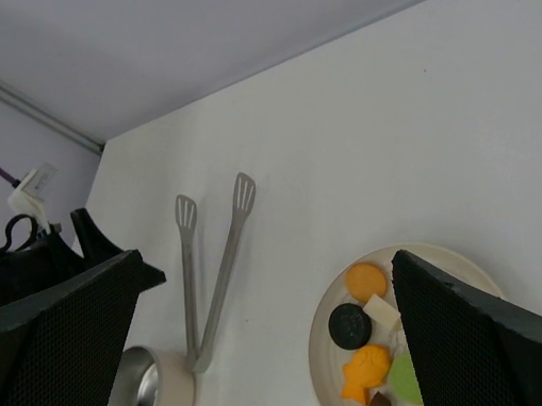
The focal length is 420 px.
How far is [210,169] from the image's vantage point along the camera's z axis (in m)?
0.708

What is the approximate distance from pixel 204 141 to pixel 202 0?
0.764 ft

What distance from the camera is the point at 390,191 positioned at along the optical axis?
47.8 cm

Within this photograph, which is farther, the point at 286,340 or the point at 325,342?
the point at 286,340

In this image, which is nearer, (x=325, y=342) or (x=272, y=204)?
(x=325, y=342)

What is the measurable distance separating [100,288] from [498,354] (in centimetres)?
9.7

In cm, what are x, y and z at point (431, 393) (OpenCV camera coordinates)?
(4.4, 5.2, 11.4)

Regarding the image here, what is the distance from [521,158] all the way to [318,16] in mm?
388

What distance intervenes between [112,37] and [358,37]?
16.73 inches

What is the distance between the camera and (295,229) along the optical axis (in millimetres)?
541

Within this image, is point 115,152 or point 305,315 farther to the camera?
point 115,152

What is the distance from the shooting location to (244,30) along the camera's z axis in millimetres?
687

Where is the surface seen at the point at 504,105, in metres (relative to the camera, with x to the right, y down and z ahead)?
(0.249, -0.104, 0.438)

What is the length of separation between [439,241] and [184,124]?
0.558 meters

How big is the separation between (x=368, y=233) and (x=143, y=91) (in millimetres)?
595

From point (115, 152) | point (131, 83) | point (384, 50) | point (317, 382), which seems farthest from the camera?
point (115, 152)

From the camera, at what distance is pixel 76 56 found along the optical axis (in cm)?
78.0

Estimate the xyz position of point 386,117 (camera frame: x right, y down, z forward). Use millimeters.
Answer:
(147, -109, 529)

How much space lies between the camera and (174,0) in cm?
64.6

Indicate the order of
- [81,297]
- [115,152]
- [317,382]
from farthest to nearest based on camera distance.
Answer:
[115,152] → [317,382] → [81,297]

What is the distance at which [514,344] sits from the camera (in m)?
0.075

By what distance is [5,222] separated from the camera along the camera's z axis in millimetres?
855

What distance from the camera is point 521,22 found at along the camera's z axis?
0.470 m
